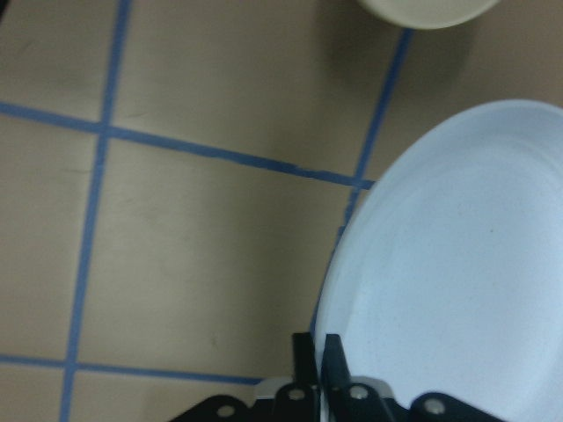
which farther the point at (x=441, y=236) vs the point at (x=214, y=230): the point at (x=214, y=230)
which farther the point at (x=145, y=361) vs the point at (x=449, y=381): the point at (x=145, y=361)
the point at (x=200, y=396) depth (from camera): 44.9 cm
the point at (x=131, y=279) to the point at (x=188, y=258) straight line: 5.8 cm
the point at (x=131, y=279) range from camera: 39.8 cm
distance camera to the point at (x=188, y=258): 40.1 cm
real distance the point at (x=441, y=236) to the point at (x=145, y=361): 35.9 cm
